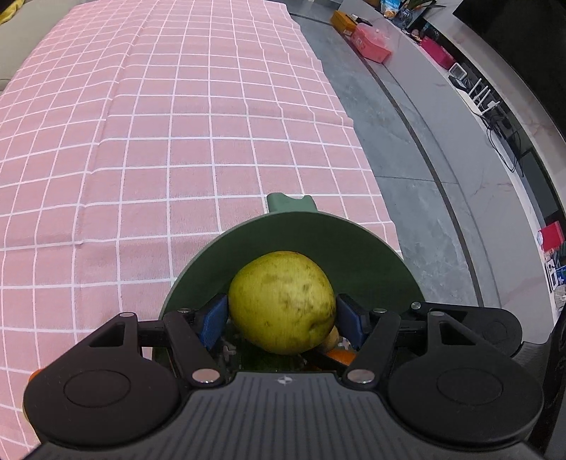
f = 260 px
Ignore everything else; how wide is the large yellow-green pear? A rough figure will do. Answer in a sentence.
The breadth of the large yellow-green pear is about 5 cm.
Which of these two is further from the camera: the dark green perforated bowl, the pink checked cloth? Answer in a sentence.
Between the dark green perforated bowl and the pink checked cloth, the greater distance from the camera belongs to the pink checked cloth.
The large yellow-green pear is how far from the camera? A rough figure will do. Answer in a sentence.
The large yellow-green pear sits 13 cm from the camera.
